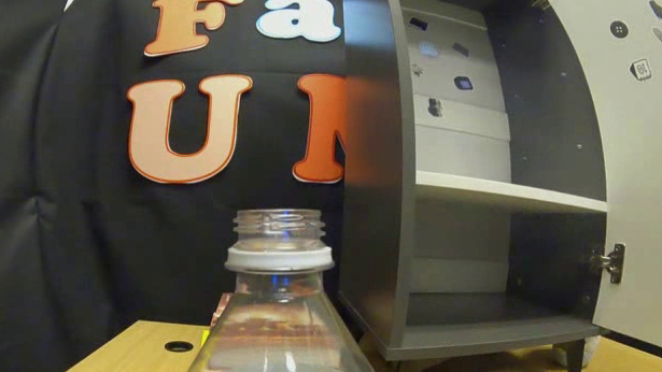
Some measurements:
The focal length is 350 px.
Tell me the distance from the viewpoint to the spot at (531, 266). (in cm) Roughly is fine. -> In camera coordinates, the spot at (531, 266) has a depth of 58 cm.
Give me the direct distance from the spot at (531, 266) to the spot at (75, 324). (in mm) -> The 3D distance between the spot at (531, 266) and the spot at (75, 324) comes to 1090 mm.
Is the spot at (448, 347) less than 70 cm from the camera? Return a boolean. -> true
